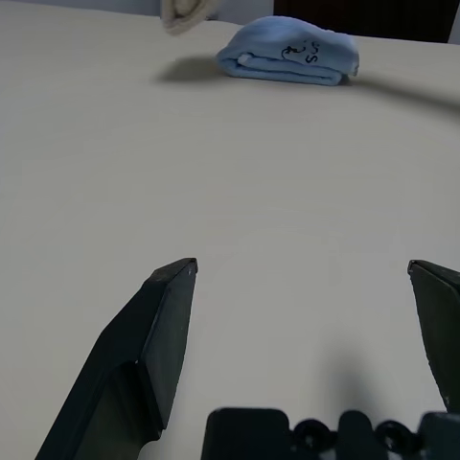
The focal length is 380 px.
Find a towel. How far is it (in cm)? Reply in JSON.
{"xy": [283, 48], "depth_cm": 47.6}
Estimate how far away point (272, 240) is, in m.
0.222
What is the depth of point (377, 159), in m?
0.323
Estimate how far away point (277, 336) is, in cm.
17.1
